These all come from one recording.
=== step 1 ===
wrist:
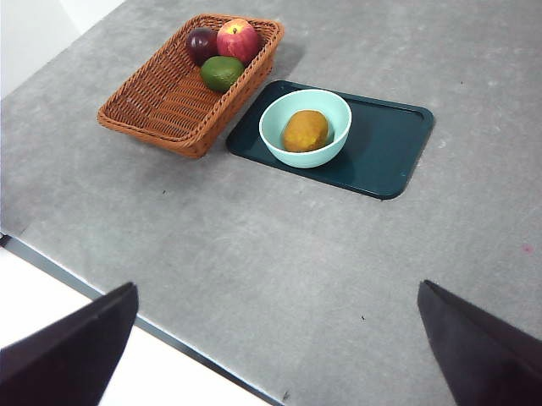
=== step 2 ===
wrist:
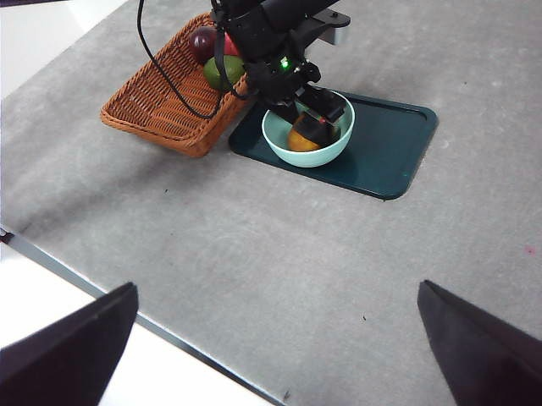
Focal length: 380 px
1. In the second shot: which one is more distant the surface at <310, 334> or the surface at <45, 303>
surface at <45, 303>
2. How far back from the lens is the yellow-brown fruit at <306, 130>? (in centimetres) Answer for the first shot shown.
49.3
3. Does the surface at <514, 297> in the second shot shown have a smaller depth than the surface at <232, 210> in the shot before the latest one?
Yes
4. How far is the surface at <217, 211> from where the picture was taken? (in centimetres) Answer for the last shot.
50.7
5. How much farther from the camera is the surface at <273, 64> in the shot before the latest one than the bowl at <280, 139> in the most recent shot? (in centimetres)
15.4
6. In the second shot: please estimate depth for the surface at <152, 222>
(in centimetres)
51.6
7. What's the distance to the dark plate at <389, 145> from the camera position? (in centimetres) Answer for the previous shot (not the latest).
51.5
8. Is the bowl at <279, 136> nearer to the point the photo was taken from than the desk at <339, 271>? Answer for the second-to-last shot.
No
